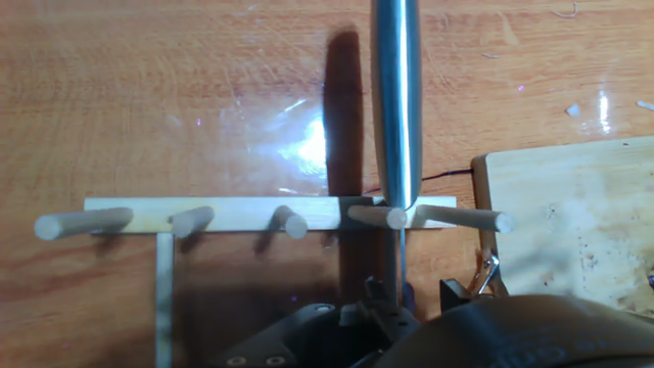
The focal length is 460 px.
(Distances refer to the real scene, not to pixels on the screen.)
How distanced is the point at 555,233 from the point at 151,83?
0.27 metres

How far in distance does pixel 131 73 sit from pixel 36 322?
0.499ft

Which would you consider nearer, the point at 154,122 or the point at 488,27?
the point at 154,122

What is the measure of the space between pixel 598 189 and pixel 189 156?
0.26 m

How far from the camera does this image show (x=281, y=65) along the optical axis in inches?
11.43

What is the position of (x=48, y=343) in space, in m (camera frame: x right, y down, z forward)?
(-0.161, 0.089, 0.261)

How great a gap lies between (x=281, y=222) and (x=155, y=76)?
0.385 ft

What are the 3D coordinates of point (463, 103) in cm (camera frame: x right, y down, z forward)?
(8.6, -5.5, 30.8)

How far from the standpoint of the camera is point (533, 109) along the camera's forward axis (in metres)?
0.32

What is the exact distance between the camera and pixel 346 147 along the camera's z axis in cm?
29.4

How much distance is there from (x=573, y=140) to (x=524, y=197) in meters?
0.07

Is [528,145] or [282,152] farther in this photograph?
[528,145]

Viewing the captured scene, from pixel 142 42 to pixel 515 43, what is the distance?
0.792 feet

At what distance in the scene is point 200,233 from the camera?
0.908 feet

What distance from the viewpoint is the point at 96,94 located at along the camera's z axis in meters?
0.27

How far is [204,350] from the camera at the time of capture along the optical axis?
274 millimetres

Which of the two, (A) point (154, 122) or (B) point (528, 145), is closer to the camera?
(A) point (154, 122)

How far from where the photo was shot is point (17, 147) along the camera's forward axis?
0.26 metres

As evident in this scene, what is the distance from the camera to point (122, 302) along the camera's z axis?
0.27 metres

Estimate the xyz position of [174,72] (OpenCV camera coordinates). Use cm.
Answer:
(-9.6, -6.9, 28.0)

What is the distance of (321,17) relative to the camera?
0.971 ft
